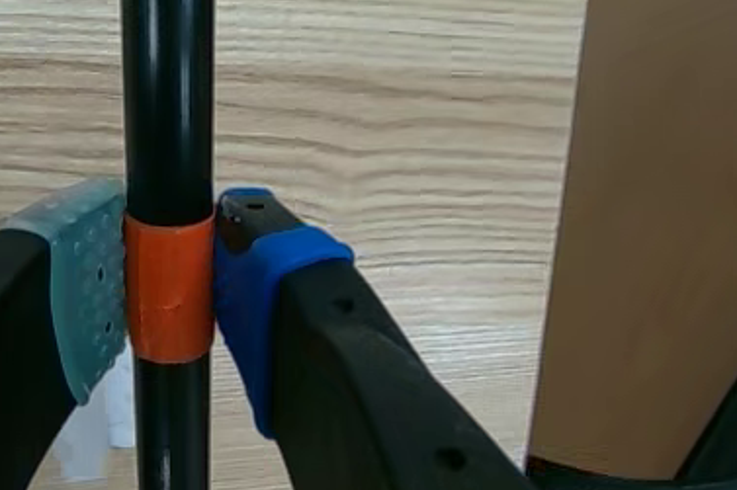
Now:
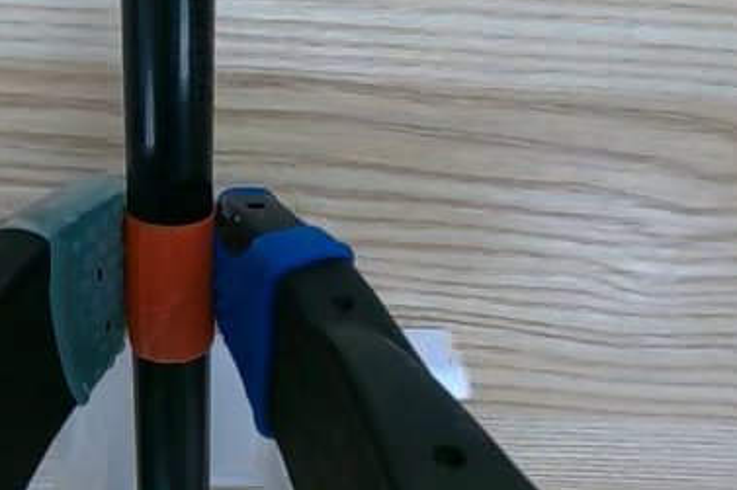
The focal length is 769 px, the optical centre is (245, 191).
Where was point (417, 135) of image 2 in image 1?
hidden
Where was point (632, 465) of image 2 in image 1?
hidden
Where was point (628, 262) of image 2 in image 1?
[321, 197]
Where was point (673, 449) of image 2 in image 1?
hidden
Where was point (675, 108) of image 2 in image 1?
[333, 72]
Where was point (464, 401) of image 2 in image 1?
hidden
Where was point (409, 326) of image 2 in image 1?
hidden
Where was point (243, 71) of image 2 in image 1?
out of view
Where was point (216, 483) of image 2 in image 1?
hidden
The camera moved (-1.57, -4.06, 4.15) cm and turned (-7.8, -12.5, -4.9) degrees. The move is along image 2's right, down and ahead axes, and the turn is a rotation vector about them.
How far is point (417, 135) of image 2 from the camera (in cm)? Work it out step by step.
Match in image 1: hidden, so can't triangulate
Estimated depth: about 16.1 cm
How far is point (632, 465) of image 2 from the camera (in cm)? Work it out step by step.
Match in image 1: hidden, so can't triangulate
Estimated depth: about 19.6 cm
